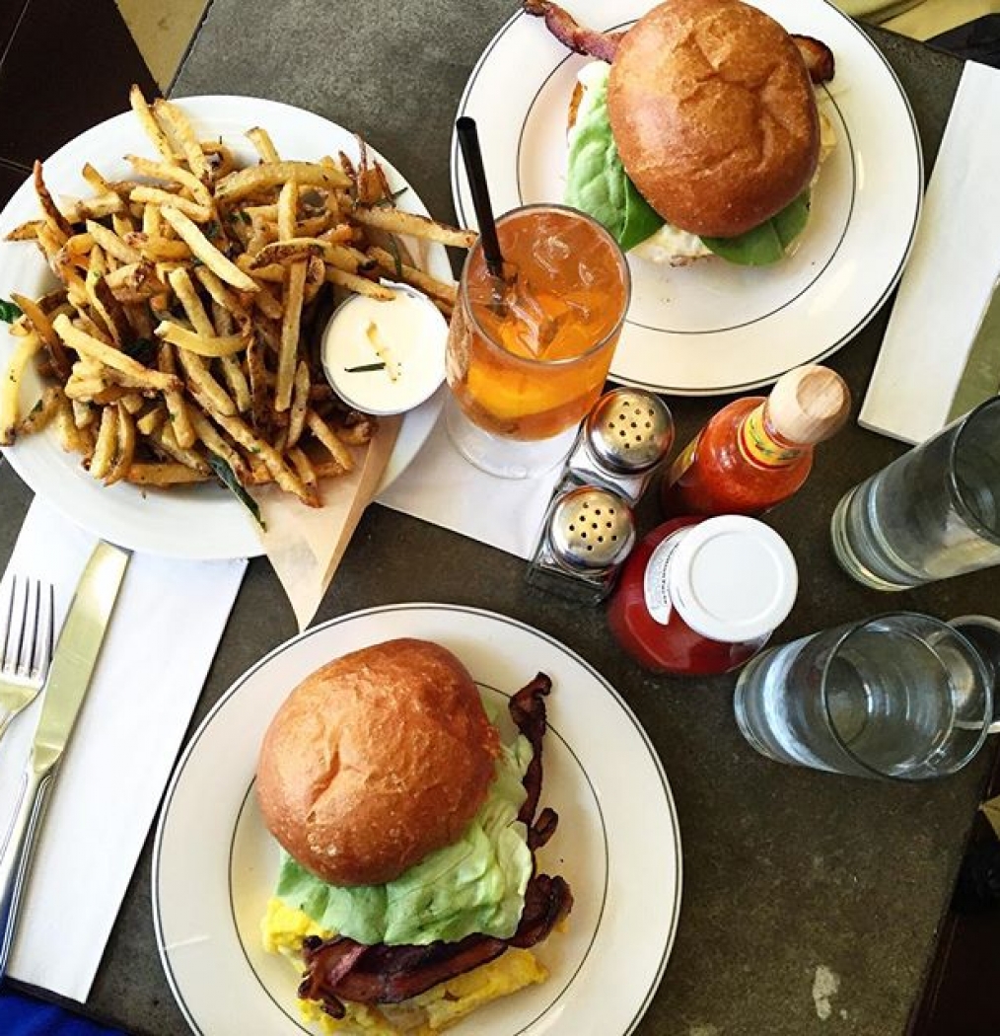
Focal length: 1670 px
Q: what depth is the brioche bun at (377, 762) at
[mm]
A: 714 mm
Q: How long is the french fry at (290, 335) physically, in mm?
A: 68 mm
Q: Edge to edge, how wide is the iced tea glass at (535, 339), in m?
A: 0.072 m
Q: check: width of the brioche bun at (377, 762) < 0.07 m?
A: nope
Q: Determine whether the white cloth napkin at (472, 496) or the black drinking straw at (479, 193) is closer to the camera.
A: the black drinking straw
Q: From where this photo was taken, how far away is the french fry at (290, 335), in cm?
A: 75.5 cm
